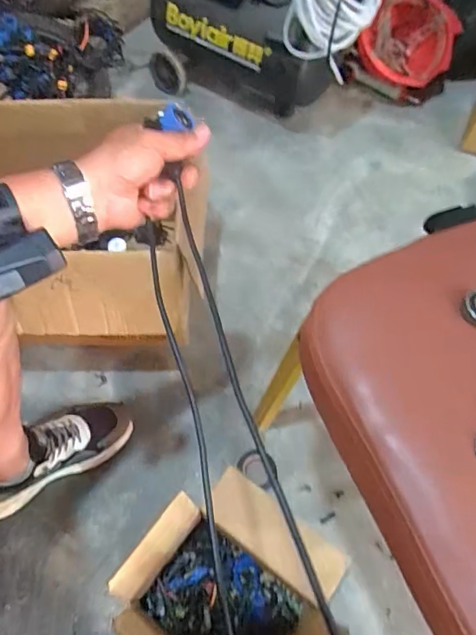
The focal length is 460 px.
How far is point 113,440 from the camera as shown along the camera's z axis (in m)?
0.73

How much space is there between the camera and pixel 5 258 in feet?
1.02

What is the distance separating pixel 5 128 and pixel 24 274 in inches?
25.50

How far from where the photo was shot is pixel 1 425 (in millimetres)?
513

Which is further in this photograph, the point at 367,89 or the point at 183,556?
the point at 367,89

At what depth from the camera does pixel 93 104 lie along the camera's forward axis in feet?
2.40

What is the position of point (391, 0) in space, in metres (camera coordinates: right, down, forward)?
(0.356, -0.752, 1.103)

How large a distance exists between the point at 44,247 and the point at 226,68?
0.94m

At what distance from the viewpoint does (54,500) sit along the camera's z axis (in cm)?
69.5

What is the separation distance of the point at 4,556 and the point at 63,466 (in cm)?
14.9

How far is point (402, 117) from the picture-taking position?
1.20 m

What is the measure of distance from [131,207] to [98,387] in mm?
498

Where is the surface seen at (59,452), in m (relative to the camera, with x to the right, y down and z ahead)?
(-0.270, 0.201, 0.664)

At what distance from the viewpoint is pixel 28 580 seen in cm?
64.5

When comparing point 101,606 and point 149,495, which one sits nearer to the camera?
point 101,606

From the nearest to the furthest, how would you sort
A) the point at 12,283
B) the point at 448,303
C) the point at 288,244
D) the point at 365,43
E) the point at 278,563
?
the point at 12,283, the point at 448,303, the point at 278,563, the point at 288,244, the point at 365,43

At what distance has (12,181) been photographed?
0.34 m

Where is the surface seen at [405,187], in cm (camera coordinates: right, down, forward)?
(37.3, -29.8, 107.3)

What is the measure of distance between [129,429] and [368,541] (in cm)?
39.8

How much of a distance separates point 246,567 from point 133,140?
1.941 ft

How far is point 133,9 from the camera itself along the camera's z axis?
3.955 ft

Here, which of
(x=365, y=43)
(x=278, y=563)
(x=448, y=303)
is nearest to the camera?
(x=448, y=303)
